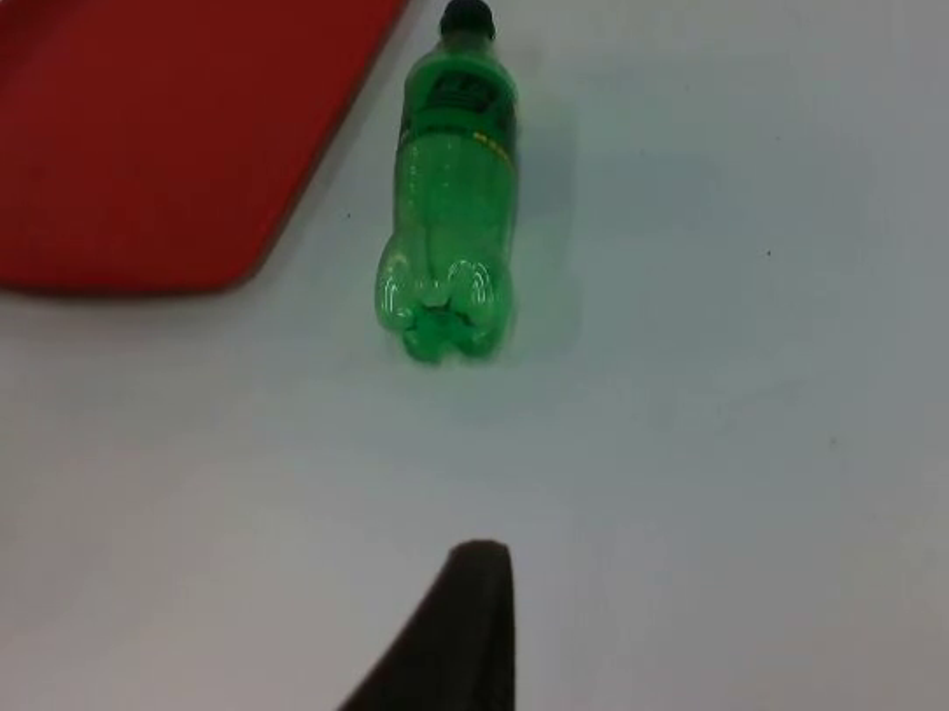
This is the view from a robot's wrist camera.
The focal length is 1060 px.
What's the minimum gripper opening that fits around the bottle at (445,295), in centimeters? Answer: 5.9 cm
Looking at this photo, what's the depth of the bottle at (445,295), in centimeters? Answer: 45.9 cm
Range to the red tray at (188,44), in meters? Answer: 0.668 m
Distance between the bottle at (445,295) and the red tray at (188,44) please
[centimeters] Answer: 32.0 cm
